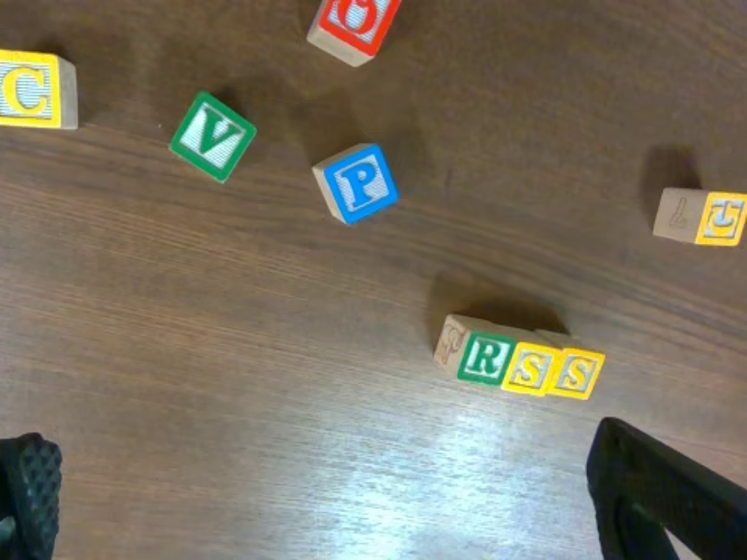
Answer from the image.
> what's the side-to-side gap from the fingers to the green cube at (212, 139)
Answer in centimetres.
4.4 left
> How far does the camera sit from the green cube at (212, 139)? Answer in centimetres.
22.9
> In the end effector's frame, what's the up/down move from the current aim to the green cube at (212, 139)? Answer in centimetres.
2.9 up
